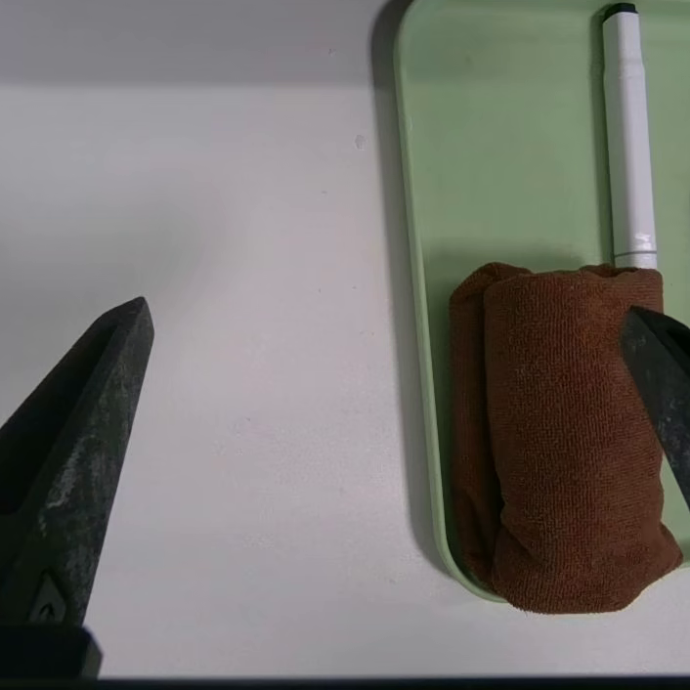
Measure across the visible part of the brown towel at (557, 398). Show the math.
True size ≈ 12.4 cm
Endpoints: (548, 273), (573, 612)
Apparent size = √((573 - 548)² + (612 - 273)²) = 340 px
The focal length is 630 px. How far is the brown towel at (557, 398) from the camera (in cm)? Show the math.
Distance from the camera = focal length × true size / apparent size = 630 × 12.4 / 340 = 23.0 cm
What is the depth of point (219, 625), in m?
0.246
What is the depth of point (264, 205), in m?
0.258
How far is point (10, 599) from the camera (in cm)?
6.7
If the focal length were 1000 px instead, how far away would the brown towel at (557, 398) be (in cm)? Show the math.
Distance from the camera = focal length × true size / apparent size = 1000 × 12.4 / 340 = 36.5 cm
